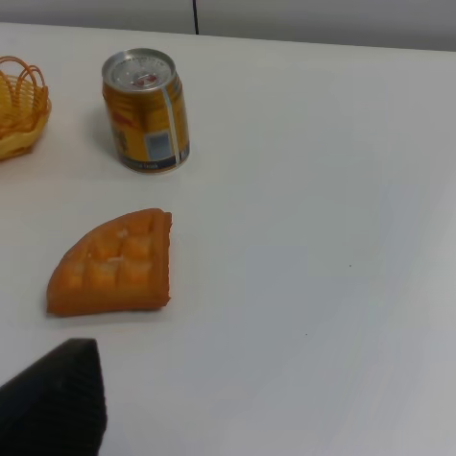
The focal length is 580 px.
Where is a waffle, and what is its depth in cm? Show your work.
Position in the image: (120, 267)
Endpoints: (106, 222), (112, 311)
Span in the image = sqrt((112 - 106)^2 + (311 - 222)^2) = 89 px
Physical span ≈ 7.0 cm
Distance = focal length * physical span / span in the image = 580 * 7.0 / 89 = 45.6 cm
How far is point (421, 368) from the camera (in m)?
0.418
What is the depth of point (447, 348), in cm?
43.0
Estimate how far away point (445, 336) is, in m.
0.436
